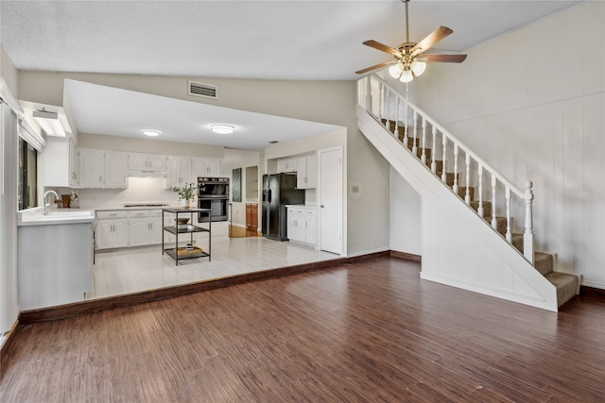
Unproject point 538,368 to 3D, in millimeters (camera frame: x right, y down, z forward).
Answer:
(1711, 1214, 2088)

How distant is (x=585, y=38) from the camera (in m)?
3.61

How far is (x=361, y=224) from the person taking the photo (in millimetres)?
5613

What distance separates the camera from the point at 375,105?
645 centimetres

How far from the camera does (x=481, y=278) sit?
3.72m

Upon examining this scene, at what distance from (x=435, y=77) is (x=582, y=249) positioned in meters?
3.48

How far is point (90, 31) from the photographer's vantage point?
2.41 m

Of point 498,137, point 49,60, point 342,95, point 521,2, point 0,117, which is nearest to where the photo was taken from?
point 0,117

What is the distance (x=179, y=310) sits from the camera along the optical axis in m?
3.22

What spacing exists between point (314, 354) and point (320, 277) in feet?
7.31

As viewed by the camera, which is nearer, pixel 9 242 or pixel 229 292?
pixel 9 242

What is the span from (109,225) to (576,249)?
7824 mm

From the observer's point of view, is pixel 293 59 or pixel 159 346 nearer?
pixel 159 346

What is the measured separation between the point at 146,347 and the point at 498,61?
5818 mm

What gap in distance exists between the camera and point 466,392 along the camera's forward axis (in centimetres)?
184

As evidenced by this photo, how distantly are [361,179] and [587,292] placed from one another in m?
3.51

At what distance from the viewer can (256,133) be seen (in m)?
5.94

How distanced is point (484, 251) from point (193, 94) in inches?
171

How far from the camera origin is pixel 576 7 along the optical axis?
363cm

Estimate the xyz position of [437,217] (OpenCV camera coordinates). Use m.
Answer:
(1.97, 0.23, 4.20)

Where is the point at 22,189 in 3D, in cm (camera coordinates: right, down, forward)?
(-325, -14, 334)

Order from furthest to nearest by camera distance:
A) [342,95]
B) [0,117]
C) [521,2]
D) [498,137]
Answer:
1. [342,95]
2. [498,137]
3. [521,2]
4. [0,117]

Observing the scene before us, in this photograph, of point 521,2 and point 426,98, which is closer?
point 521,2
